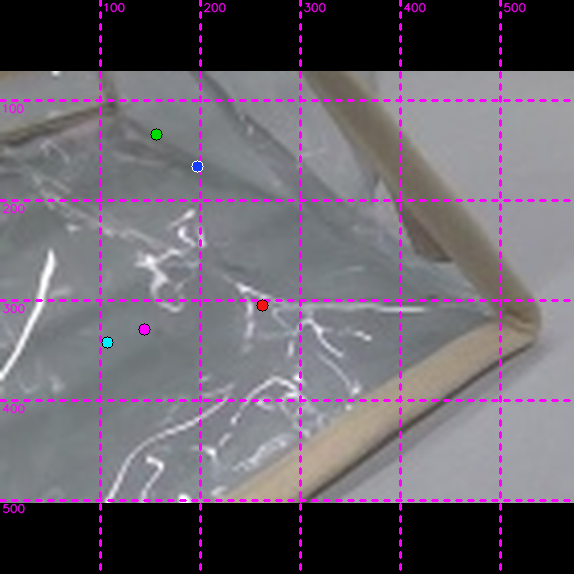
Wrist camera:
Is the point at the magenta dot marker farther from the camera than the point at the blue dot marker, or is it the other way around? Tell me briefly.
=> The point at the blue dot marker is the farther one.
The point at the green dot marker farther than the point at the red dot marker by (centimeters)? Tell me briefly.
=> Something like 10.8cm.
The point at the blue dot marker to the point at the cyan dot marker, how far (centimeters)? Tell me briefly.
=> Just about 10.4cm.
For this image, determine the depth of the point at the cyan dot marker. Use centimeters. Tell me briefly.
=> About 24.6cm from the camera.
